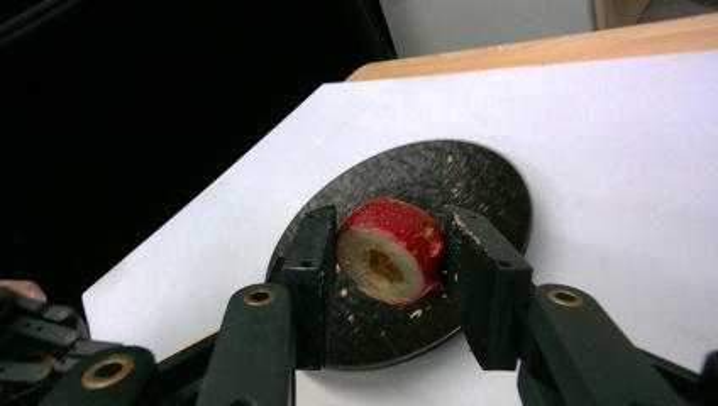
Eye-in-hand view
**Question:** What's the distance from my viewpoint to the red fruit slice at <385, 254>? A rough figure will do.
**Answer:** about 94 mm

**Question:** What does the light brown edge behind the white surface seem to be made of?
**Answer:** Wood

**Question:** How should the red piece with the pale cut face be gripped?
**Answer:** Gently, by its sides

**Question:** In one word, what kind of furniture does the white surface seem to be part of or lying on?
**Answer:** Table

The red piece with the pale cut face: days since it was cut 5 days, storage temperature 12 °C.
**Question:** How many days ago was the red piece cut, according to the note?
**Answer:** The red piece was cut 5 days ago.

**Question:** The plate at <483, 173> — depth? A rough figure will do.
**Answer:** about 269 mm

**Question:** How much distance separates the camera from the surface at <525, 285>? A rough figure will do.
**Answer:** about 69 mm

